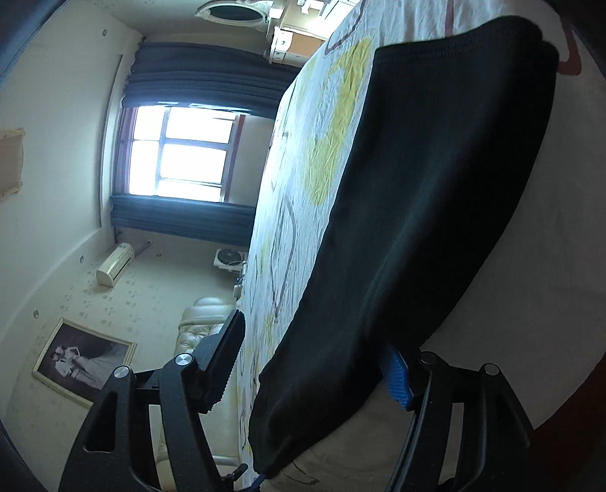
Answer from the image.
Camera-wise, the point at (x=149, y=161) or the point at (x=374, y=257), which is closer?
The point at (x=374, y=257)
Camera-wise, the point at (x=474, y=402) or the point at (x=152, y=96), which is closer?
The point at (x=474, y=402)
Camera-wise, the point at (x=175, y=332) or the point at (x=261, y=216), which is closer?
The point at (x=261, y=216)
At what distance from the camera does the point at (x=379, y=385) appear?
14.1 centimeters
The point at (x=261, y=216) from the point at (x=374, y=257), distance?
101.3 centimeters
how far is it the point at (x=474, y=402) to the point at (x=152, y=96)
387.2 centimeters
